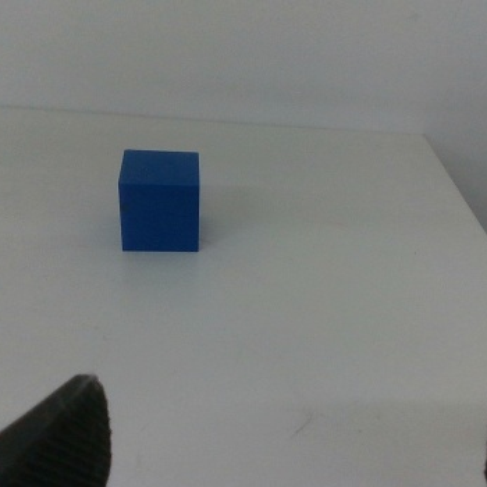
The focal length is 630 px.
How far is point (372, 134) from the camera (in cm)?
66.7
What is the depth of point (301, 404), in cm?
31.9
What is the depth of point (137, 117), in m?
0.645
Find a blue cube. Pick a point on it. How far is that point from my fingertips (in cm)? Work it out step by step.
Where the fingertips would meet: at (299, 423), depth ≈ 11.9 cm
Blue cube: at (160, 173), depth ≈ 42.1 cm
Ahead = object depth - fingertip depth = 42.1 - 11.9 = 30.2 cm
Right of the fingertips ≈ -7.4 cm
Down from the fingertips ≈ -8.6 cm
Total distance = √(ahead² + right² + down²) = √(30.2² + (-7.4)² + (-8.6)²) = 32.3 cm
